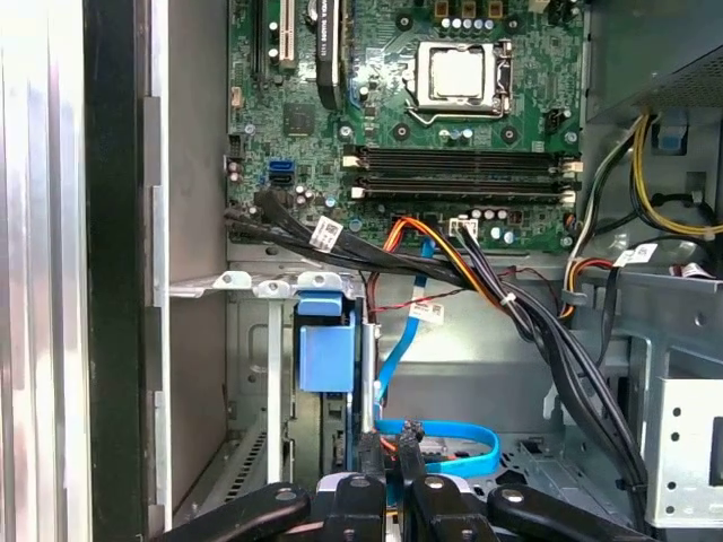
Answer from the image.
the surface at (557, 244) depth estimate	316 mm
the surface at (123, 525) observed depth	164 mm
farther of the surface at (673, 391) and the surface at (435, 443)	the surface at (435, 443)
depth to the surface at (105, 230)	157 mm
the surface at (153, 120)/the surface at (680, 270) farther from lens	the surface at (680, 270)
est. distance the surface at (153, 120) to the surface at (557, 244)	267 mm
